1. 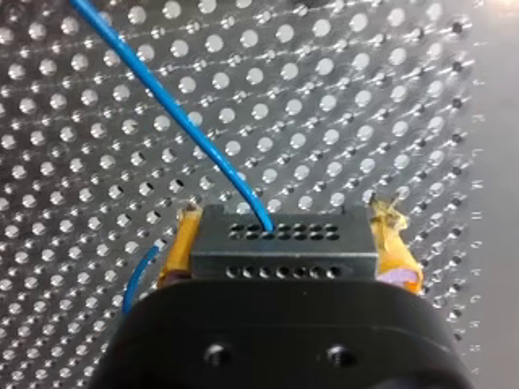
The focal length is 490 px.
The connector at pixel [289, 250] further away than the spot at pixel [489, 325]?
No

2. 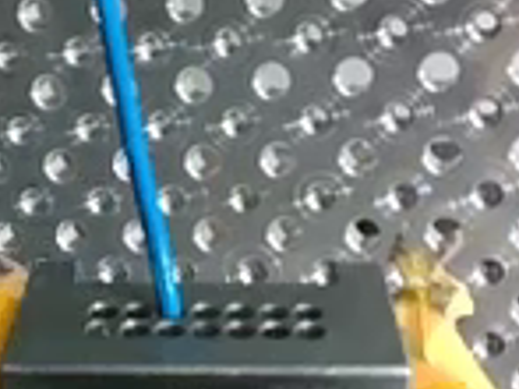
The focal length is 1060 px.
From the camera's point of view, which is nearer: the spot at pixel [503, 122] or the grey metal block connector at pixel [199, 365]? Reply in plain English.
That's the grey metal block connector at pixel [199, 365].

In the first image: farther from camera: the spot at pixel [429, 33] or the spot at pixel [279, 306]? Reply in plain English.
The spot at pixel [429, 33] is the more distant one.

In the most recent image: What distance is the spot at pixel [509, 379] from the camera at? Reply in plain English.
294 mm, roughly.

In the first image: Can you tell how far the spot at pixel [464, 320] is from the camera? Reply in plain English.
Depth: 350 mm.

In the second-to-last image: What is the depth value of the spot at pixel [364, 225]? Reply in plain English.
Maybe 114 mm.

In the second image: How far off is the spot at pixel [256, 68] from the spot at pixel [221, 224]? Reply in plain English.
Roughly 46 mm.

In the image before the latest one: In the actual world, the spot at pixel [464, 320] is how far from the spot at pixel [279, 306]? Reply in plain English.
Somewhere around 312 mm.

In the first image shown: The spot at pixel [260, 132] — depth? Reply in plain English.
321 mm from the camera.

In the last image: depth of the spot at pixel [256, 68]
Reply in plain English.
Depth: 285 mm.

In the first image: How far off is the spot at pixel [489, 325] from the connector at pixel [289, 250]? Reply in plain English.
It's about 302 mm.

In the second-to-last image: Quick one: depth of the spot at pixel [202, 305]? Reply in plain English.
Approximately 85 mm.

